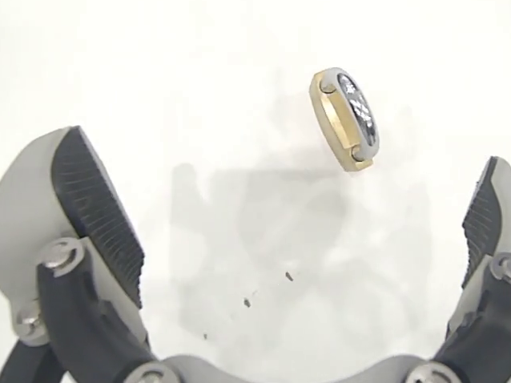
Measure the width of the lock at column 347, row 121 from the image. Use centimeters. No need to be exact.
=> About 2 cm, judging by the image.
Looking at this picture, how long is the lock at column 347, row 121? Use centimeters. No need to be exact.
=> My estimate is 5 cm.
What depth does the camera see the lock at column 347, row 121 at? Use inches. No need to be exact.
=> 6 in.
